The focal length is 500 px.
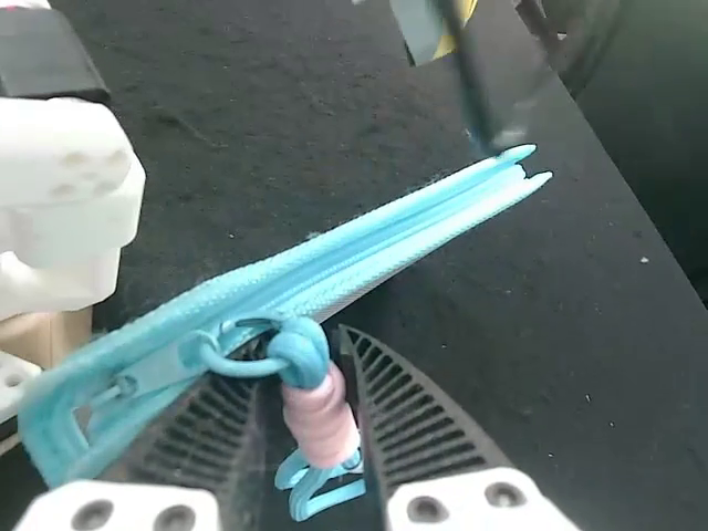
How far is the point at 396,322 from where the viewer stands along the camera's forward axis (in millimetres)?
285

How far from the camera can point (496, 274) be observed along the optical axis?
13.30 inches

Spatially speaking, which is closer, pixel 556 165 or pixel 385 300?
pixel 385 300

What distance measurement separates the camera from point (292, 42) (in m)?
0.384

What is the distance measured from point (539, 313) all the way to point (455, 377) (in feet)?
0.296

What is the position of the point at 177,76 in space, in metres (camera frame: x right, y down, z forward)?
(-0.107, -0.114, 0.316)

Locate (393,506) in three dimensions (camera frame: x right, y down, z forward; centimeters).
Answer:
(0.7, 3.7, 7.5)

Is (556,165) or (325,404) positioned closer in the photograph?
(325,404)

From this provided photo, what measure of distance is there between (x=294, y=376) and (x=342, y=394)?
0.014 m

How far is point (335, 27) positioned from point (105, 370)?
37.2 cm

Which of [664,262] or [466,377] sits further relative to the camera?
[664,262]

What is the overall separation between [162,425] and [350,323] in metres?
0.181

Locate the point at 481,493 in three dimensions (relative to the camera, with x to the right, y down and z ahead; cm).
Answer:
(2.0, 3.6, 7.7)

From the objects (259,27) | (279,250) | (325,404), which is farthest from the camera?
(259,27)

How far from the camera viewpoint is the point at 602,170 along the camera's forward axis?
469mm

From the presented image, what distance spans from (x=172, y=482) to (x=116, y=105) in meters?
0.258

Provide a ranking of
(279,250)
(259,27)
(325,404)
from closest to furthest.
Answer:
1. (325,404)
2. (279,250)
3. (259,27)

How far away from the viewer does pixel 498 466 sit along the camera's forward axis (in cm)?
8.4

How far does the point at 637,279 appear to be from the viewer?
399 mm

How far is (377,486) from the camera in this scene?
0.082 m

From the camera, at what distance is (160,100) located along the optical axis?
0.300 metres

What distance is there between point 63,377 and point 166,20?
296mm

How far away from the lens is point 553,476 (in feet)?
0.892
